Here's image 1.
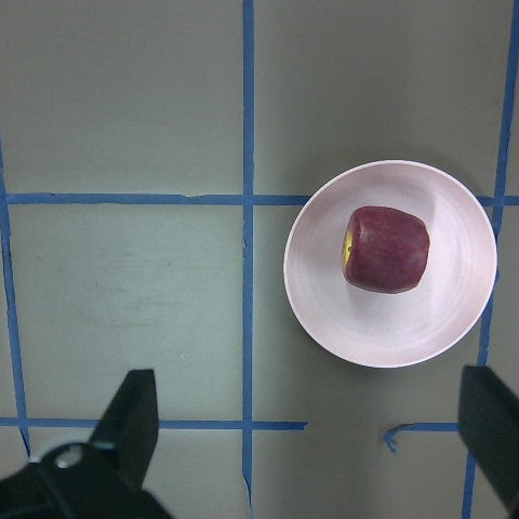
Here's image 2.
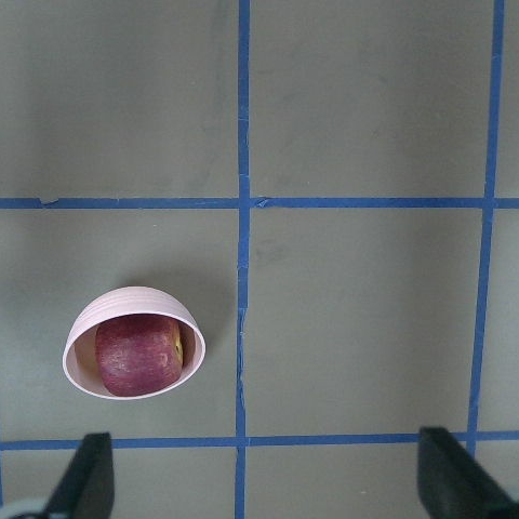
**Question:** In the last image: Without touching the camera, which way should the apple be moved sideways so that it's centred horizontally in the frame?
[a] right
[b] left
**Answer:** a

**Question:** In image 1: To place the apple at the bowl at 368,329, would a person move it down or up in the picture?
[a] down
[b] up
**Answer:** a

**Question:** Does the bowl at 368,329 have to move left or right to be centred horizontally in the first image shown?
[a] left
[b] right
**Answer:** a

